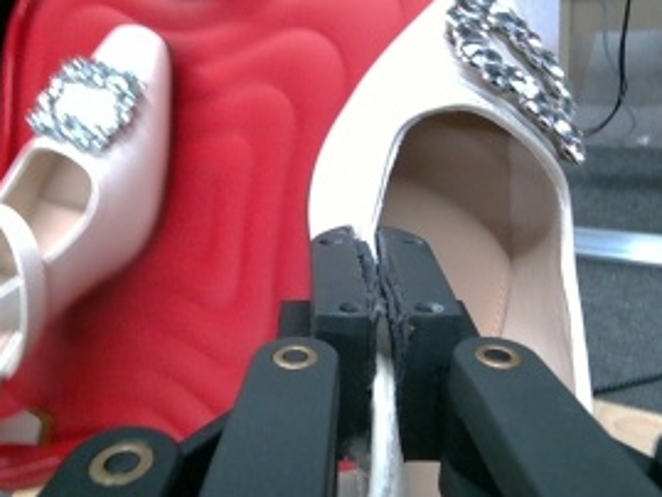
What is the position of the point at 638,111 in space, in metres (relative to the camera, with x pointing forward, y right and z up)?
(1.559, 0.894, 0.397)

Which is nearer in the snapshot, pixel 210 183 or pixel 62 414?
pixel 210 183

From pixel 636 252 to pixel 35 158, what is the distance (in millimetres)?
1362

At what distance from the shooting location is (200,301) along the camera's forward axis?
250 millimetres

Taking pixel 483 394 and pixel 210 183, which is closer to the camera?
pixel 483 394

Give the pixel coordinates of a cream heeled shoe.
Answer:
[471, 180]

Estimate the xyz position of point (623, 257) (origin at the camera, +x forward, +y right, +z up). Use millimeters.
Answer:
(1295, 705, -21)

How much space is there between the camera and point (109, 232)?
0.231m

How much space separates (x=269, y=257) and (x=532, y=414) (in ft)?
0.597

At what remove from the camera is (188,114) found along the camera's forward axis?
256 millimetres

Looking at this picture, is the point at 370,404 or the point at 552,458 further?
the point at 370,404

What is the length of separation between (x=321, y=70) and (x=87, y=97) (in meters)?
0.105

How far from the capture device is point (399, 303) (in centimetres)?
8.5

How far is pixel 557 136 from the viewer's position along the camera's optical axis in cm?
15.5

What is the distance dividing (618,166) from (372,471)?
160.7cm

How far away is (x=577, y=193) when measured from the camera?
1.451 meters

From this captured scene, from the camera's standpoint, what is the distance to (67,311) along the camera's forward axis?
10.78 inches

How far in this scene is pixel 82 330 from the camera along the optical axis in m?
0.272
